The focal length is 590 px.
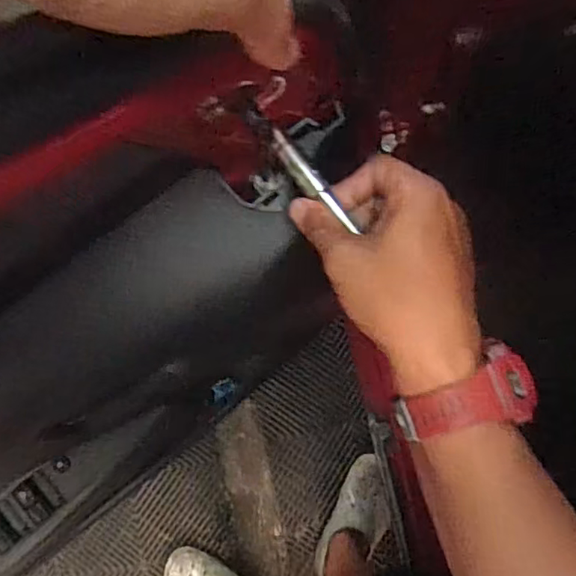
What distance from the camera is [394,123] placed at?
628mm

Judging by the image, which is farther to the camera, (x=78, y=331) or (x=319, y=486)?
(x=319, y=486)

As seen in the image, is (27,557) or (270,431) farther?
(270,431)

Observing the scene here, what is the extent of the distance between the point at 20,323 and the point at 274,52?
33.2 cm

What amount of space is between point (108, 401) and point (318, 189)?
285 mm

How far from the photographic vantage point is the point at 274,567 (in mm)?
1295

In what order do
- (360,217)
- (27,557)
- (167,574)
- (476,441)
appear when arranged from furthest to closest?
(167,574) > (27,557) > (360,217) > (476,441)

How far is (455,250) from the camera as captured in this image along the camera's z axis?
327mm

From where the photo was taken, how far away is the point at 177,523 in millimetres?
1325

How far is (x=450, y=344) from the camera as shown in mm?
300

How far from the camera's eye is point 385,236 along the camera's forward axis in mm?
320

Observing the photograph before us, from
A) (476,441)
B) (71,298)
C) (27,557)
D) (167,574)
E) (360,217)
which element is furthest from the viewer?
(167,574)

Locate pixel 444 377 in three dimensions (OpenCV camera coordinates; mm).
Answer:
(80, 46, 299)

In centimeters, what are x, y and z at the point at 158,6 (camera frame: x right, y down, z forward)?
(-3.6, -7.7, 16.1)

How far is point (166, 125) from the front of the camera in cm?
39.7

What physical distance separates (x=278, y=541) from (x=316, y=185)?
112.7cm

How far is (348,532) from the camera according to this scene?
1176 mm

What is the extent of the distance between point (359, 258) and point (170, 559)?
45.75 inches

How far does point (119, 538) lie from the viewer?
131.9 centimetres

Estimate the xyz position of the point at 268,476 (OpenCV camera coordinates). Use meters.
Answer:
(-0.043, 0.427, 1.329)

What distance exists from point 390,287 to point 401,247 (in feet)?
0.08

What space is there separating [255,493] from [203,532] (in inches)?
5.78
